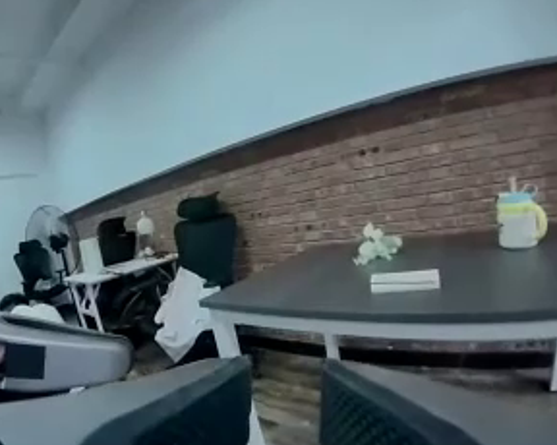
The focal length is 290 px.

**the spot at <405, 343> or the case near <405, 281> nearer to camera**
The case near <405, 281>.

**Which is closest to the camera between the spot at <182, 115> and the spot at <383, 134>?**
The spot at <383, 134>.

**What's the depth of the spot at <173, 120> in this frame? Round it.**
2.0 m.

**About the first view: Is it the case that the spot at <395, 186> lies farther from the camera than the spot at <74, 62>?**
No.

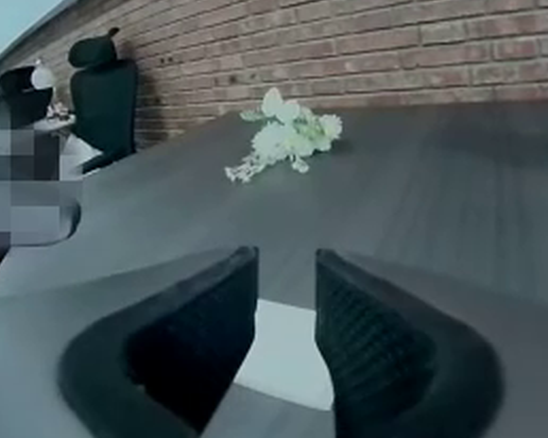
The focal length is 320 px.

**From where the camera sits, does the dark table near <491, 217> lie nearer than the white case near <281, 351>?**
No.

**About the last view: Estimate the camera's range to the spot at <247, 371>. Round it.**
0.2 m.

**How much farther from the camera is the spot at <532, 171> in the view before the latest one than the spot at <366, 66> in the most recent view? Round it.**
0.2 m.

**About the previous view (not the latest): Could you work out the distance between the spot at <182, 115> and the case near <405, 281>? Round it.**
1.8 m.

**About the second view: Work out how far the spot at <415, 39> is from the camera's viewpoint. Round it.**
0.7 m.

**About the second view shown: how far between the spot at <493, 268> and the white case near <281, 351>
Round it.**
0.2 m.

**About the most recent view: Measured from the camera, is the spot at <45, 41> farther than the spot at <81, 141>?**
Yes.

